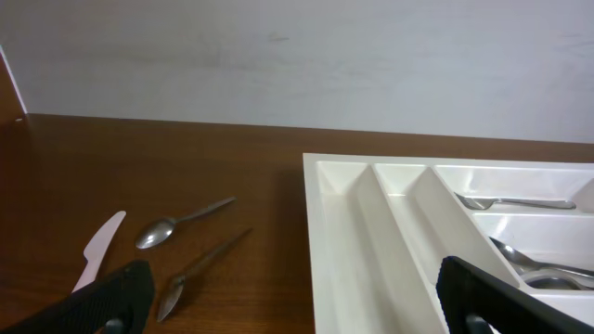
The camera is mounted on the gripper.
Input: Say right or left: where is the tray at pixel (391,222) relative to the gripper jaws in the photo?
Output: Right.
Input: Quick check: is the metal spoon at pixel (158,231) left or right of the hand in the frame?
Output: Left.
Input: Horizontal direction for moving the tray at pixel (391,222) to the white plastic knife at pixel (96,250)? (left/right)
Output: Left.
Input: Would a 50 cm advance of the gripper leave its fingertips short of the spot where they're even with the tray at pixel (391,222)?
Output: No.
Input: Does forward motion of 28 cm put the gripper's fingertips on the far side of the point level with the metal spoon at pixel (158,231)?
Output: Yes.
